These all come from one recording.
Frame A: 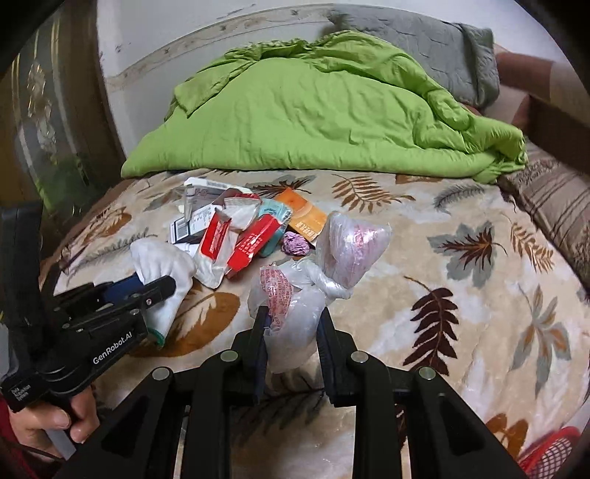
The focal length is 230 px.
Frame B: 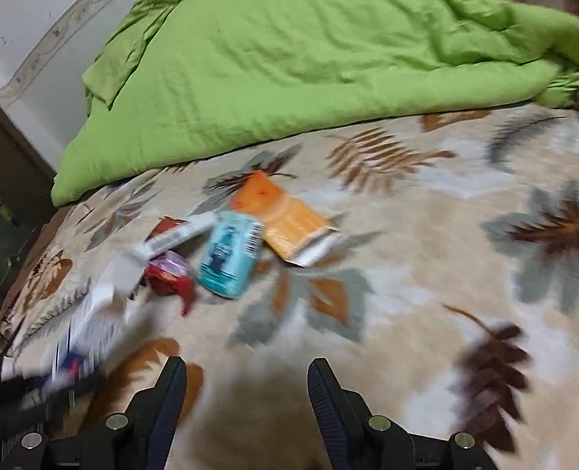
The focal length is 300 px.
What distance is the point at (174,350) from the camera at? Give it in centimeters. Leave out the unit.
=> 23.8
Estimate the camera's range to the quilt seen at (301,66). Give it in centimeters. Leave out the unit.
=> 45.2
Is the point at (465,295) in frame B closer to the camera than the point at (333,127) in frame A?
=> Yes
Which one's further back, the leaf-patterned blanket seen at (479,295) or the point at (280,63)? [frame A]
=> point at (280,63)
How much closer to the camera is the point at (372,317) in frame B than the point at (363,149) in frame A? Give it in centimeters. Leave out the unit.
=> 25.3
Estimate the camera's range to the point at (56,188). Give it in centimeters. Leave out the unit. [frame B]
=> 61.5
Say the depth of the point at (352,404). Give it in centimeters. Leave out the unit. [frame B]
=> 8.3
